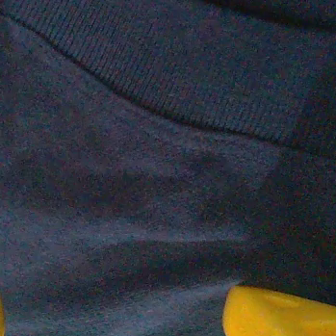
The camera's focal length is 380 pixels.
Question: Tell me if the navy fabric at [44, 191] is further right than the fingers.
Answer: no

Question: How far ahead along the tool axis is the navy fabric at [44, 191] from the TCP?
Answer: 1.3 centimeters

